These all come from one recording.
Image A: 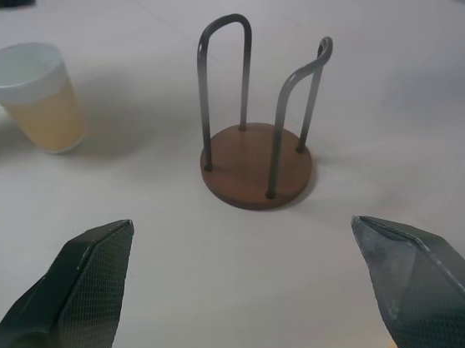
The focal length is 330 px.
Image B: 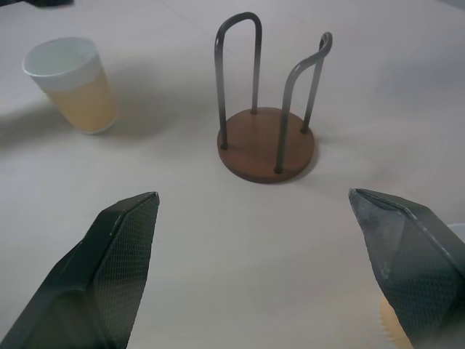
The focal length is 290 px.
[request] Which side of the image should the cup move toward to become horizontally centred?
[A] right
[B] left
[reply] [A] right
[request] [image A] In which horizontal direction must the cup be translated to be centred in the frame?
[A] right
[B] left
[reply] [A] right
